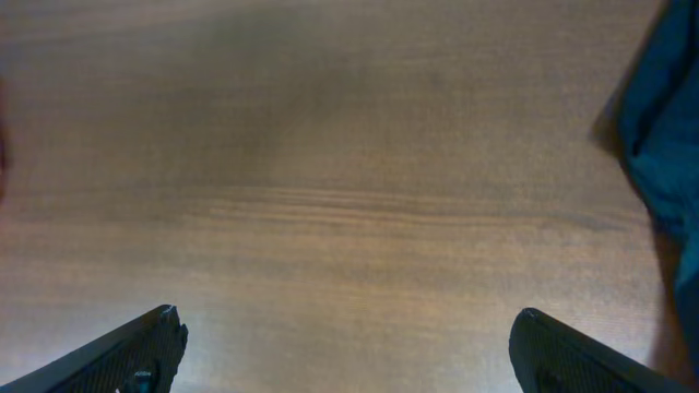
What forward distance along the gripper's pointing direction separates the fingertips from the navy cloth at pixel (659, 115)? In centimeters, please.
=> Roughly 23.3 centimeters.
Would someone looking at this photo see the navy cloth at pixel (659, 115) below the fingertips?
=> No.
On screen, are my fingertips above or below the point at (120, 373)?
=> The fingertips appear above the point at (120, 373) in the image.
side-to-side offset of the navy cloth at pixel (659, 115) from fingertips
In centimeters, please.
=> From here, 26.7 centimeters right.
